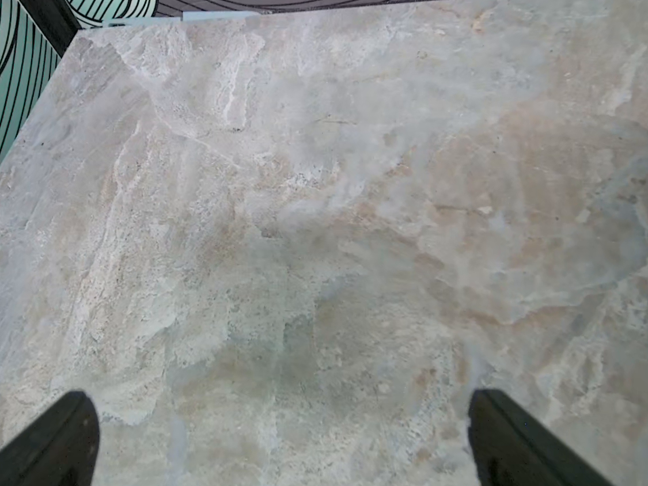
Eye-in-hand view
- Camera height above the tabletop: 22.7 cm.
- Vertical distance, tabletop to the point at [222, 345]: 0.0 cm.
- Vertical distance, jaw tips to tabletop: 12.1 cm.
